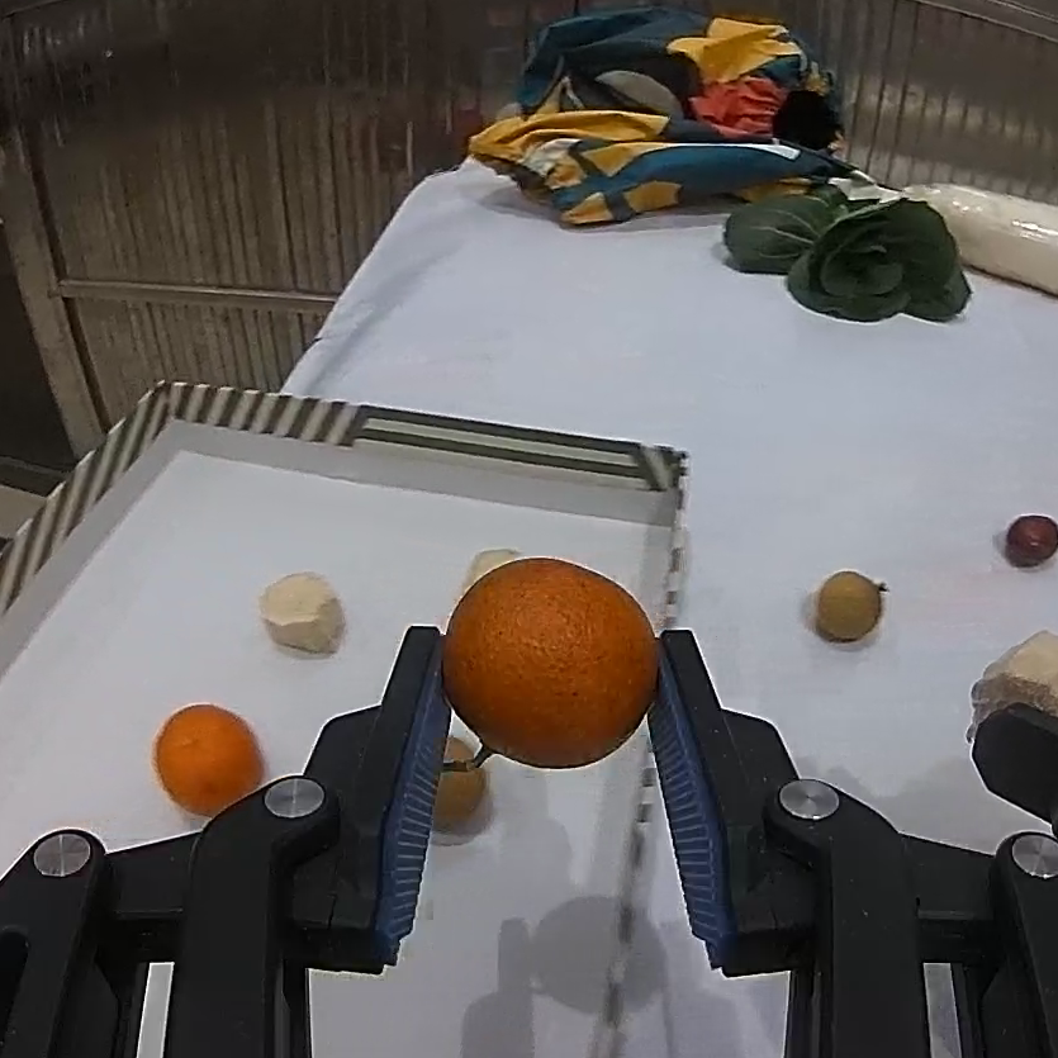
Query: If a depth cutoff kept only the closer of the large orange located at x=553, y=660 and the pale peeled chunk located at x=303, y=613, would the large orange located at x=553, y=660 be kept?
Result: yes
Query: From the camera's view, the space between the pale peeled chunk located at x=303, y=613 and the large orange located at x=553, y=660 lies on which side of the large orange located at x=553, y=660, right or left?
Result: left
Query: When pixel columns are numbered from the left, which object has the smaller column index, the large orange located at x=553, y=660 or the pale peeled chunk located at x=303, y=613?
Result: the pale peeled chunk
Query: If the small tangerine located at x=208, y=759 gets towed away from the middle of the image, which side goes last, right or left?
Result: right
